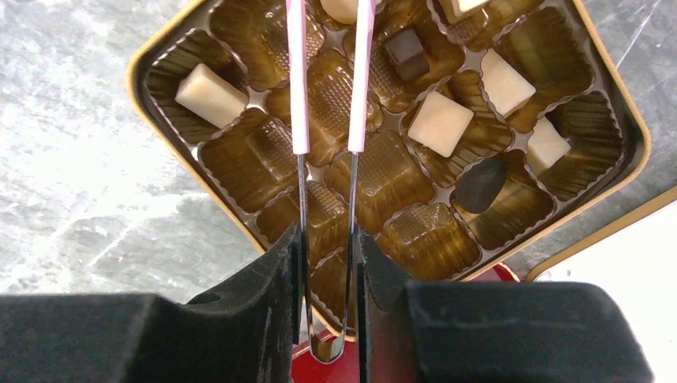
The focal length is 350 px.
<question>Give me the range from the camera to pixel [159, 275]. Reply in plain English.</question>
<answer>By my estimate, pixel [159, 275] is 24.7 centimeters from the camera.</answer>
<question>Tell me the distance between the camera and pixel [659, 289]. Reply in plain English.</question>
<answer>The range from the camera to pixel [659, 289] is 23.6 centimeters.</answer>
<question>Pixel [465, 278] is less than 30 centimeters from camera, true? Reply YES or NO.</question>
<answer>YES.</answer>
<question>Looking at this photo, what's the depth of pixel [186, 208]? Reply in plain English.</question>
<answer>The camera sees pixel [186, 208] at a depth of 23.1 centimeters.</answer>
